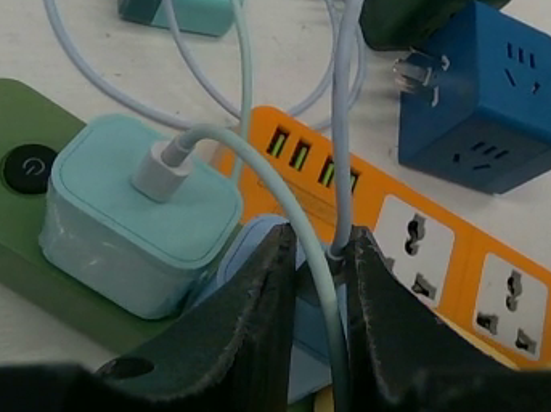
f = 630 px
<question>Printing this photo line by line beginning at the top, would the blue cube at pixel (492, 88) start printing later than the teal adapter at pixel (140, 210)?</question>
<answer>No.</answer>
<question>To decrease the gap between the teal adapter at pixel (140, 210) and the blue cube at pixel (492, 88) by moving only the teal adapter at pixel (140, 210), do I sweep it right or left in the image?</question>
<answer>Right.</answer>
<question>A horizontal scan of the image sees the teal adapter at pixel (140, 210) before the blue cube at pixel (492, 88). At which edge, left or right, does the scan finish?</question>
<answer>Right.</answer>
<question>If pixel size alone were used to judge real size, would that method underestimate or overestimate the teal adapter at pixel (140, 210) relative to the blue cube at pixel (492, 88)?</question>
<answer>Overestimate.</answer>
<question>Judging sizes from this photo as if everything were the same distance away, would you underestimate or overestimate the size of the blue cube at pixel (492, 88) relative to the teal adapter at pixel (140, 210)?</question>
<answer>Underestimate.</answer>
